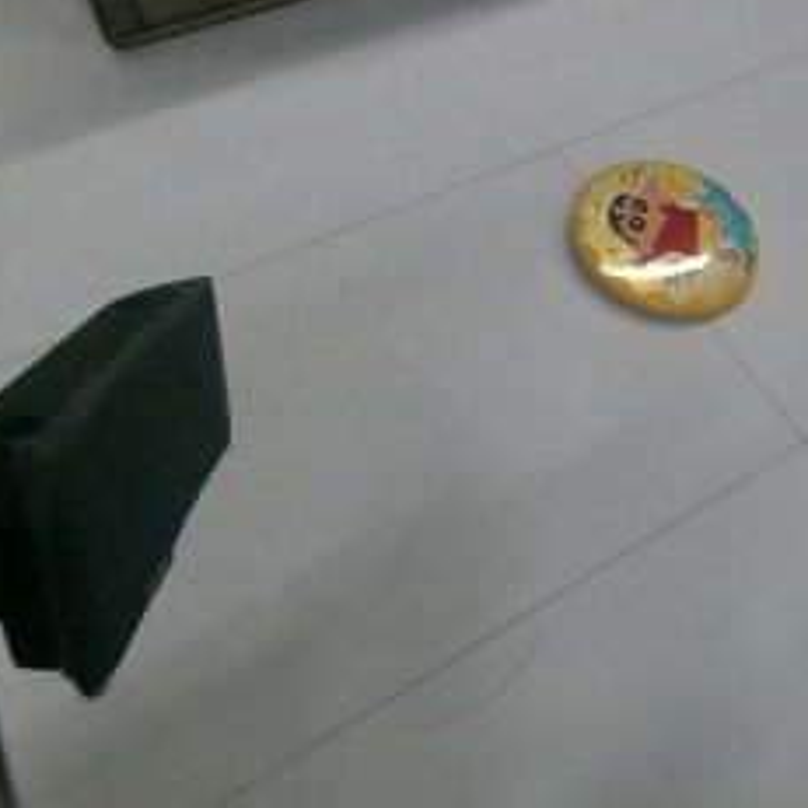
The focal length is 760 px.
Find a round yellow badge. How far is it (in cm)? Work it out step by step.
Position in the image: (666, 243)
Opposite edges: (571, 239), (757, 239)
Size in pixels = 757 - 571 = 186 px
Actual size ≈ 4.3 cm
Depth = focal length · actual size / size in pixels = 760 · 4.3 / 186 = 17.6 cm
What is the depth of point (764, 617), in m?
0.13
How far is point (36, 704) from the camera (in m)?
0.12
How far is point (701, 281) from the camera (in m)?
0.16
